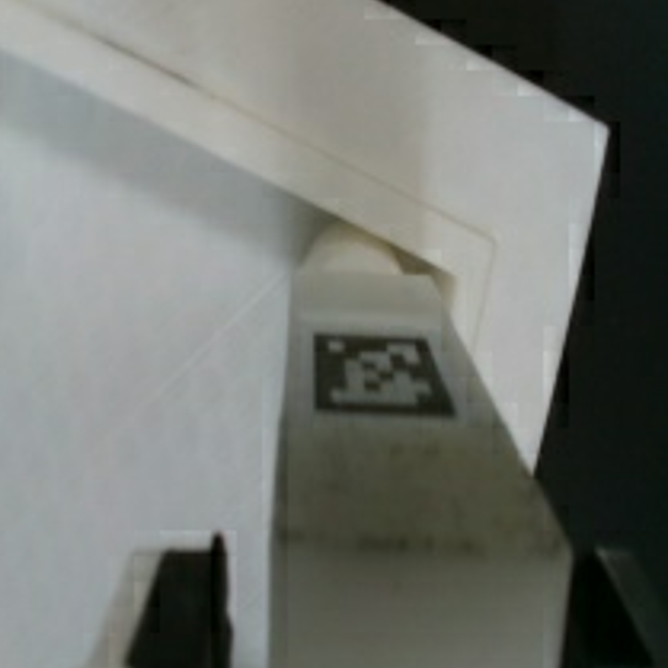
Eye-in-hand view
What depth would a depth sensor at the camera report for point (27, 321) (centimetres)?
It's about 13.8 centimetres away.
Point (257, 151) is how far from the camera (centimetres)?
Roughly 11.4 centimetres.
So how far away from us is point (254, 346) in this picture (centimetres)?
It's 14.8 centimetres away.
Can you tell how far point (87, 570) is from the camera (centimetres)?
The depth is 14.2 centimetres.
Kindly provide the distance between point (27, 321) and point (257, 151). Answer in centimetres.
~7.3 centimetres
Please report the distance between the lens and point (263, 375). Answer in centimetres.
Looks like 15.0 centimetres.
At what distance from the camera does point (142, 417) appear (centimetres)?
It's 15.1 centimetres away.
